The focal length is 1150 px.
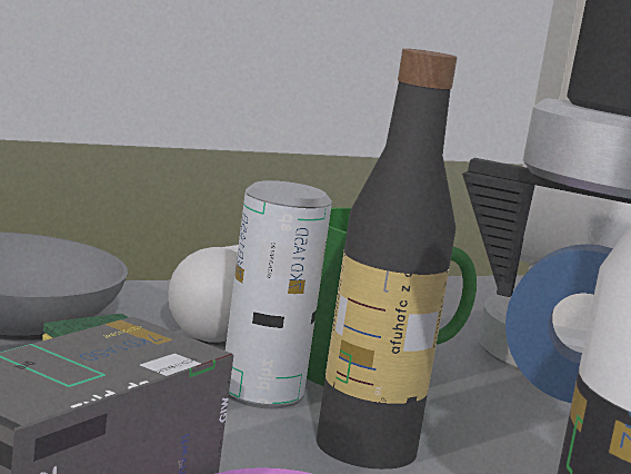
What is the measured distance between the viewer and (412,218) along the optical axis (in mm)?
613

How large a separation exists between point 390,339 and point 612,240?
0.26m

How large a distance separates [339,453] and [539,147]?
9.48 inches

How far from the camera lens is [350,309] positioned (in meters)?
0.63

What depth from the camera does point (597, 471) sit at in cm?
36.9

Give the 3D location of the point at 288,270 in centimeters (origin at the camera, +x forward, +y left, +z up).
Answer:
(68.3, 1.6, -2.0)

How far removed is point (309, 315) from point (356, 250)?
0.288 feet

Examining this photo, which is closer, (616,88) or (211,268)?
(616,88)

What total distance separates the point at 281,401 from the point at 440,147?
0.19 metres

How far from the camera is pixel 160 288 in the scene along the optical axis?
91.6cm

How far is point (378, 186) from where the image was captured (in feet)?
2.04

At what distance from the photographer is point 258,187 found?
2.264 feet

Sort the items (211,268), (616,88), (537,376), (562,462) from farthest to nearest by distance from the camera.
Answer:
(211,268), (537,376), (616,88), (562,462)

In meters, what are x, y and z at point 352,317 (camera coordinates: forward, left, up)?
(0.633, -0.021, -0.044)

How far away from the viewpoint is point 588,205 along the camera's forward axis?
812 millimetres

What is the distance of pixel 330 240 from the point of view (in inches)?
29.21
